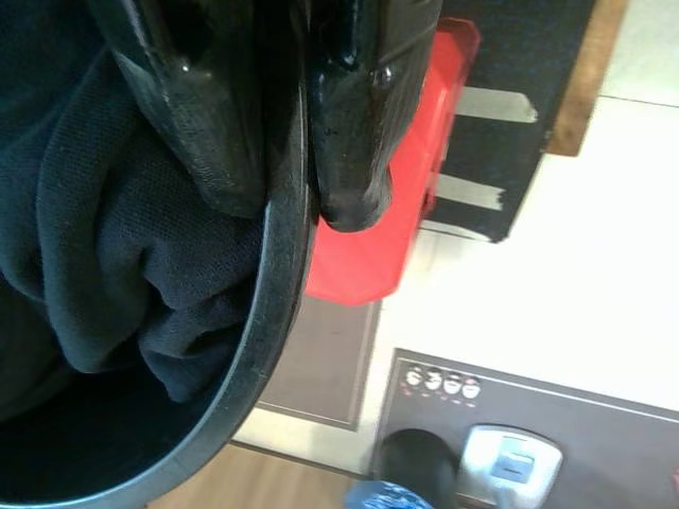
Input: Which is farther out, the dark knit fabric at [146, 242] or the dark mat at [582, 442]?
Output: the dark mat
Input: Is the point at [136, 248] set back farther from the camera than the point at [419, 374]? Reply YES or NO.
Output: NO
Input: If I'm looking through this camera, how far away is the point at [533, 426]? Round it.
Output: roughly 103 cm
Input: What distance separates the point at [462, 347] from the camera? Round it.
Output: roughly 100 cm
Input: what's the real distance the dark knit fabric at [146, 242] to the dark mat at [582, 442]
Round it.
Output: roughly 120 cm
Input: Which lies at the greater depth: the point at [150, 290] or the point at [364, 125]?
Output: the point at [150, 290]
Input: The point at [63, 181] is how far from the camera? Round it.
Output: roughly 9 cm
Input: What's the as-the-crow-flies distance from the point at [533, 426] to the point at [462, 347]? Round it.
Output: roughly 27 cm
